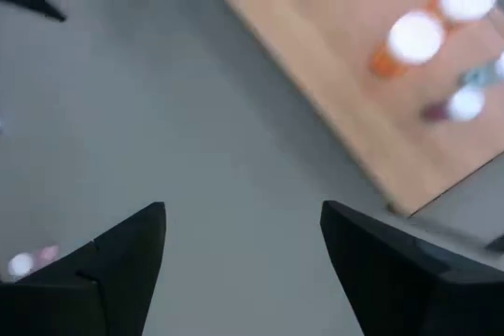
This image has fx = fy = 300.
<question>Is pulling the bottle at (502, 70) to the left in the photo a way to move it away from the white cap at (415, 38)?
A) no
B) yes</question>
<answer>A) no</answer>
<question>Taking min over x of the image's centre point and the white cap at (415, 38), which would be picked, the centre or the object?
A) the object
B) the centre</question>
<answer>B) the centre</answer>
